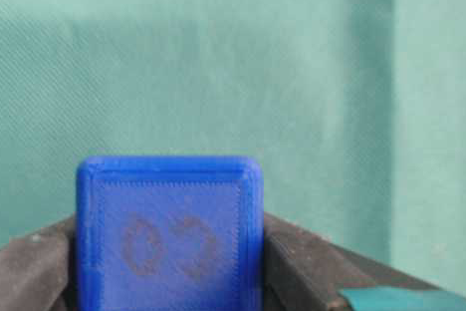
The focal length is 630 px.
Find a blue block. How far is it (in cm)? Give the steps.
Location: (168, 243)
Edges: (76, 245), (262, 245)
Size in the image = 262 - 76 = 186 px
Actual size: about 3.9 cm
Distance from the camera = focal length * actual size / size in the image = 630 * 3.9 / 186 = 13.2 cm
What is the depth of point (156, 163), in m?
0.133
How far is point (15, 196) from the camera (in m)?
0.208
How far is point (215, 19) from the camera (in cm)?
20.5
